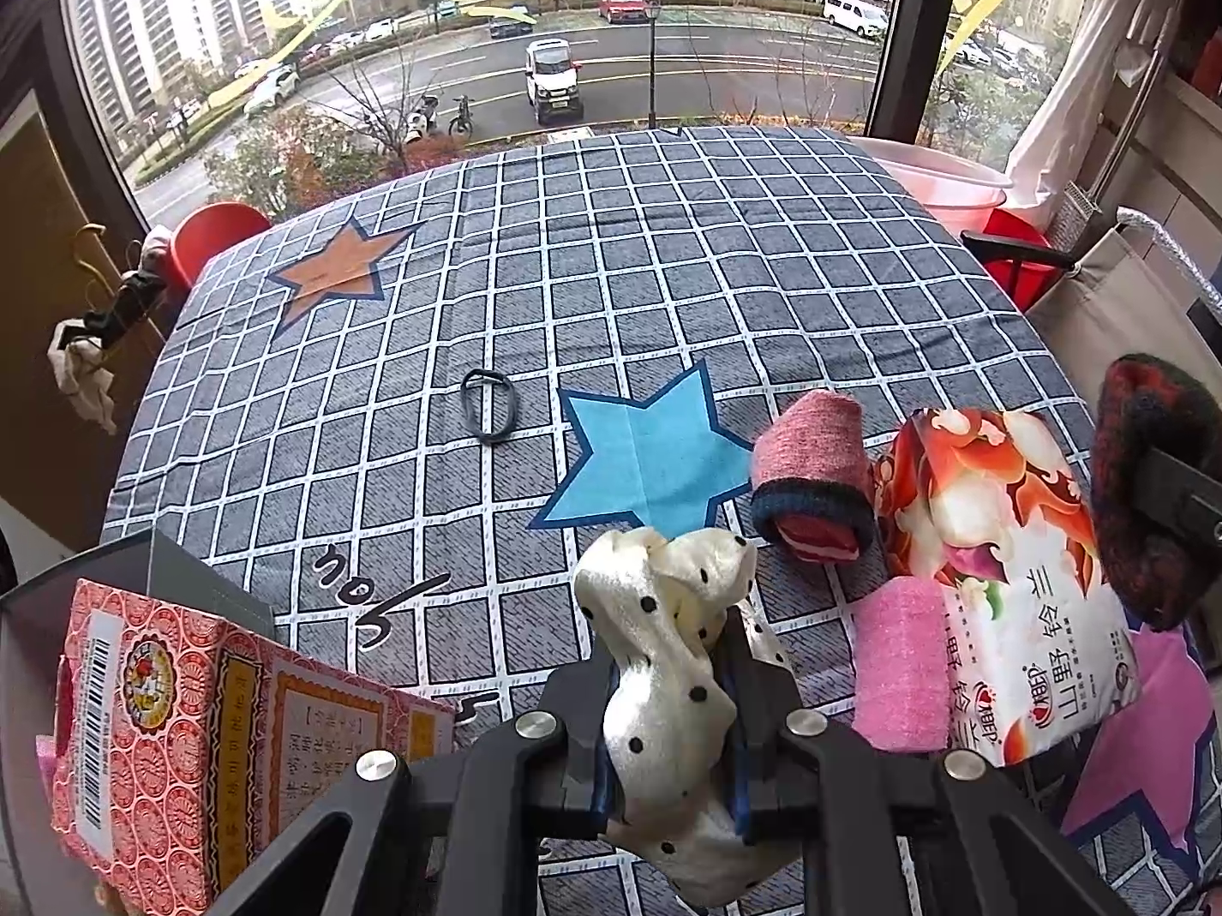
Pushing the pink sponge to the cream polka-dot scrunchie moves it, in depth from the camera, closer
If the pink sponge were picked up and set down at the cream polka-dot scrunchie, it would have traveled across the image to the left.
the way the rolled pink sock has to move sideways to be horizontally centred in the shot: left.
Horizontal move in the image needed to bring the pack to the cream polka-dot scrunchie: left.
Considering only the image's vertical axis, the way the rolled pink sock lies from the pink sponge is up.
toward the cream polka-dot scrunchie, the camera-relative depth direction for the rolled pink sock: closer
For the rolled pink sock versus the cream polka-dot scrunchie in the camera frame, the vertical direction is up.
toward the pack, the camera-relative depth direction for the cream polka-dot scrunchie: farther
